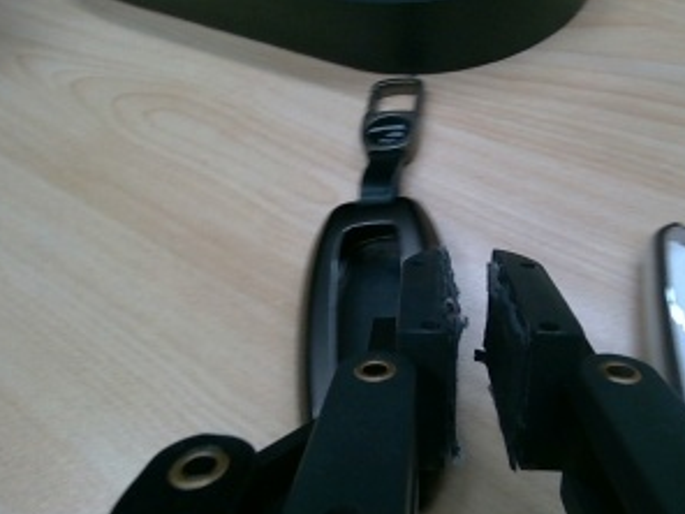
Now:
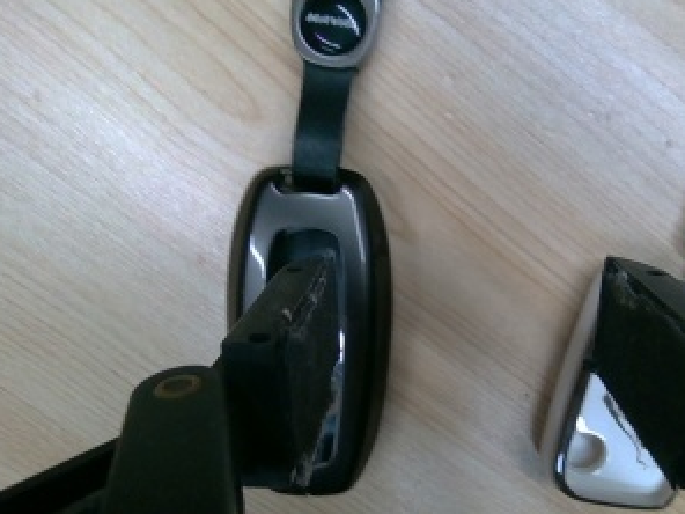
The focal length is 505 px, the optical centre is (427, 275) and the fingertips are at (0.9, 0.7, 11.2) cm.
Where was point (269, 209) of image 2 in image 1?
[339, 222]
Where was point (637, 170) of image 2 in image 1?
[649, 185]
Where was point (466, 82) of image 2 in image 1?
[489, 158]
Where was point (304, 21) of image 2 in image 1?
[367, 133]
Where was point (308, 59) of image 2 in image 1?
[371, 149]
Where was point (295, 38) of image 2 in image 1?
[361, 141]
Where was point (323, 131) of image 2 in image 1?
[382, 183]
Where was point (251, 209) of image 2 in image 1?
[325, 227]
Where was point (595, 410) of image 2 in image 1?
out of view
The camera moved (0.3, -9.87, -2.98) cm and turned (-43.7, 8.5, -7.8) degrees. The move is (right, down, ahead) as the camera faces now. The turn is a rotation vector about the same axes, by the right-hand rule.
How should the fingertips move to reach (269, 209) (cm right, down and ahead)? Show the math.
Match in image 1: (339, 222)
Lens distortion: small
Without the rotation = (339, 222) rotated by (43.7, -8.5, 7.8) degrees = (231, -372)
Disparity in y = -372 - 209 = -581 px
Pixels from centre = -372 - 275 = -647 px
Depth = (focal length · move down - pixels from centre · move ahead) / disparity = (505 · (-9.87) - (-647) · (-2.98)) / (-581) = (-4984.35 - 1928.06) / (-581) = -6912.41 / (-581) = 11.9 cm
Right of the camera = (x - centre x) · depth / focal length = (269 - 427) · 11.9 / 505 = -3.7 cm
Down from the camera = (y - centre y) · depth / focal length = (209 - 275) · 11.9 / 505 = -1.6 cm
From the fingertips = (right, down, depth) - fingertips = (-3.7, -1.6, 11.9) - (0.9, 0.7, 11.2) = (-4.6, -2.3, 0.7) cm
Would closing now pinch that exact spot? no
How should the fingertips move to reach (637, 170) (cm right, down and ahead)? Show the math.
Match in image 1: (649, 185)
Lens distortion: small
Without the rotation = (649, 185) rotated by (43.7, -8.5, 7.8) degrees = (711, -320)
Disparity in y = -320 - 170 = -490 px
Pixels from centre = -320 - 275 = -595 px
Depth = (focal length · move down - pixels from centre · move ahead) / disparity = (505 · (-9.87) - (-595) · (-2.98)) / (-490) = (-4984.35 - 1773.1) / (-490) = -6757.45 / (-490) = 13.8 cm
Right of the camera = (x - centre x) · depth / focal length = (637 - 427) · 13.8 / 505 = 5.7 cm
Down from the camera = (y - centre y) · depth / focal length = (170 - 275) · 13.8 / 505 = -2.9 cm
From the fingertips = (right, down, depth) - fingertips = (5.7, -2.9, 13.8) - (0.9, 0.7, 11.2) = (4.8, -3.6, 2.6) cm
Would closing now pinch that exact spot? no
